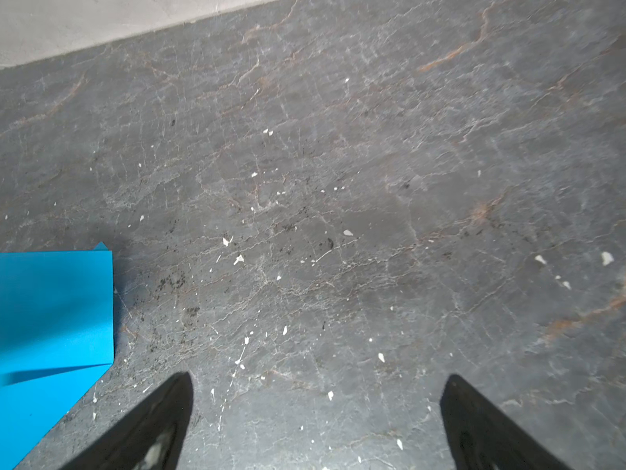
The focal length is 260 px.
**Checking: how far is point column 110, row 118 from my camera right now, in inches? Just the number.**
14.3

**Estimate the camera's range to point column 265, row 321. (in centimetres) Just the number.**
24.3

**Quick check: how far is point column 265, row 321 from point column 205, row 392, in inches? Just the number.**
3.0

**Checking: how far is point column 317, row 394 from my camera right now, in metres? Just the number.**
0.217

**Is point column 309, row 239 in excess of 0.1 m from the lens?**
yep

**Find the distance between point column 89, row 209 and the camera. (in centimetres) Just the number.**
32.3

